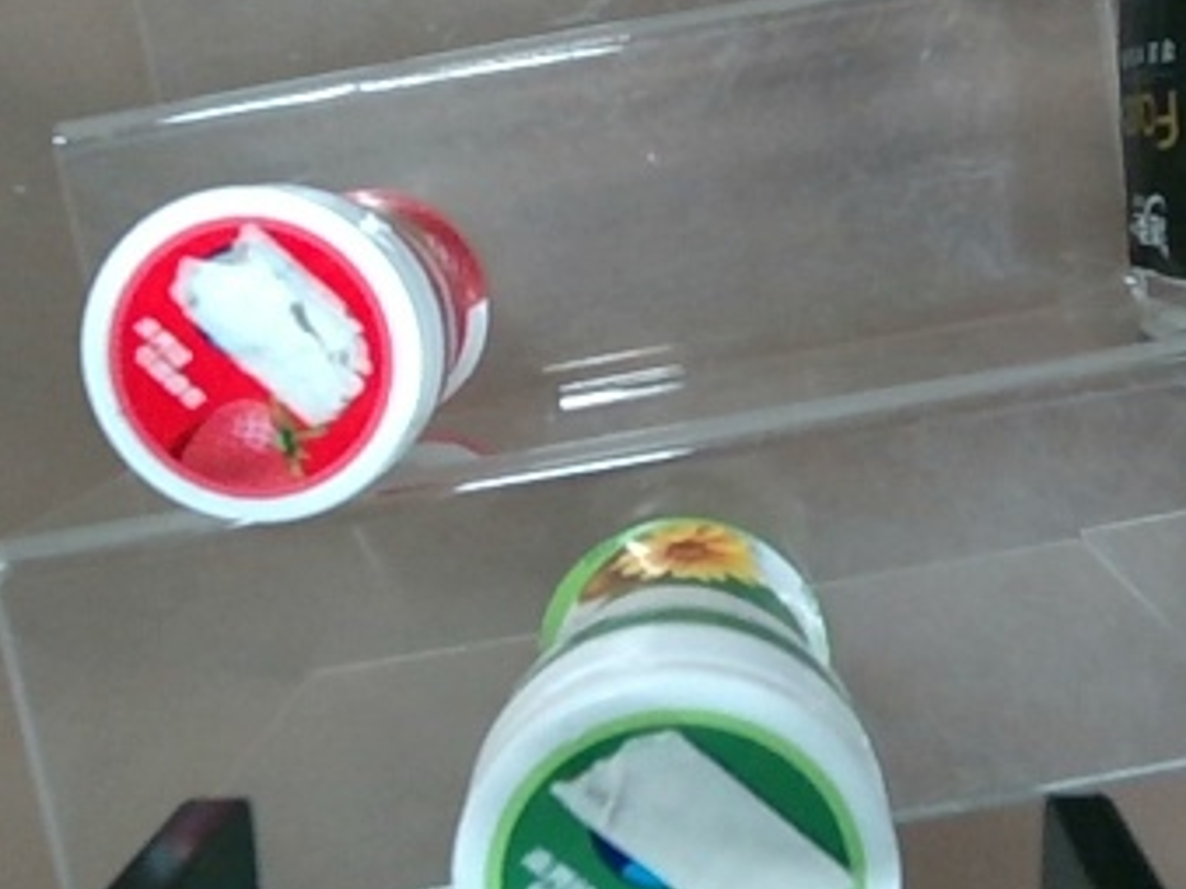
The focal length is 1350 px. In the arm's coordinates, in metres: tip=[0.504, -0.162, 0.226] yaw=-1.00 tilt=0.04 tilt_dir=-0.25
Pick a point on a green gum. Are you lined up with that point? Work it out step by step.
Green gum: pixel (673, 852)
Where the gripper would land: (656, 804)
Offset right in the image ≈ 0.002 m
Offset up in the image ≈ -0.006 m
Image right, in the arm's axes = (cos(yaw), sin(yaw)) = (cos(-1.00), sin(-1.00)) = (0.540, -0.841)
Image up, in the arm's axes = (-sin(yaw), cos(yaw)) = (0.841, 0.540)
Move = offset right × image right + offset up × image up = 0.002 × (0.540, -0.841) + (-0.006) × (0.841, 0.540) = (-0.004, -0.005) m
New position = tip + move = (0.504, -0.162) + (-0.004, -0.005) = (0.500, -0.167) m
Length of the move = √((-0.004)² + (-0.005)²) = 0.006 m
Lined up (within 0.02 m)? 0.006 < 0.02, so yes
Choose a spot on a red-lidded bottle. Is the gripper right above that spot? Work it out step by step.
Red-lidded bottle: pixel (274, 351)
Where the gripper would land: (656, 804)
Offset right in the image ≈ -0.061 m
Offset up in the image ≈ 0.047 m
Image right, in the arm's axes = (cos(yaw), sin(yaw)) = (cos(-1.00), sin(-1.00)) = (0.540, -0.841)
Image up, in the arm's axes = (-sin(yaw), cos(yaw)) = (0.841, 0.540)
Move = offset right × image right + offset up × image up = -0.061 × (0.540, -0.841) + 0.047 × (0.841, 0.540) = (0.007, 0.077) m
New position = tip + move = (0.504, -0.162) + (0.007, 0.077) = (0.511, -0.085) m
Length of the move = √(0.007² + 0.077²) = 0.077 m
Lined up (within 0.02 m)? 0.077 ≥ 0.02, so no
